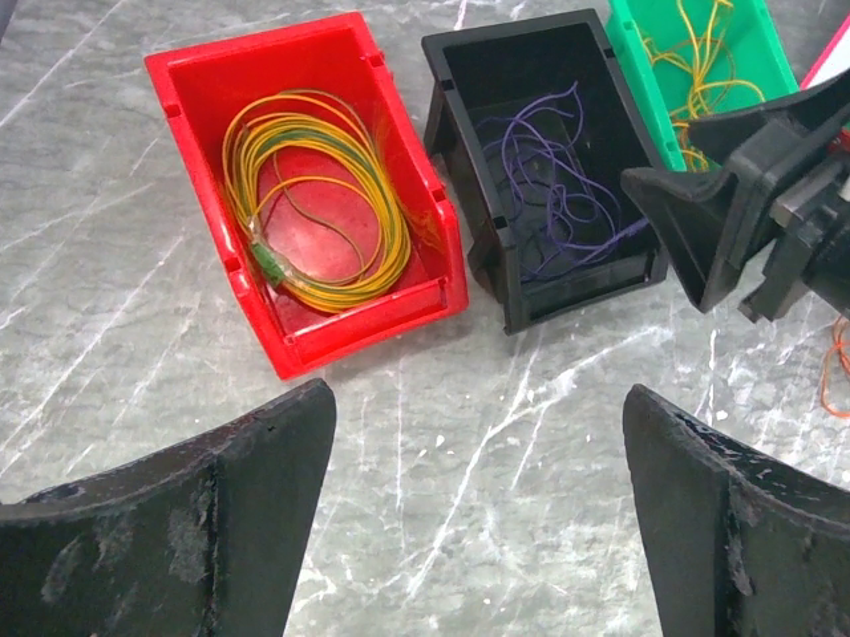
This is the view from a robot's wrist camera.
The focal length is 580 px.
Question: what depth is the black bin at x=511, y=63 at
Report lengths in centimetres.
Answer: about 38.1 cm

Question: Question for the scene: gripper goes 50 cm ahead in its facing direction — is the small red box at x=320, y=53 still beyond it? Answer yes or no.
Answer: no

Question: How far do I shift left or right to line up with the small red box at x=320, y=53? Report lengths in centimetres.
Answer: 10.3 cm left

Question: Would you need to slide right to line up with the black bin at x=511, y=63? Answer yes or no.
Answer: yes

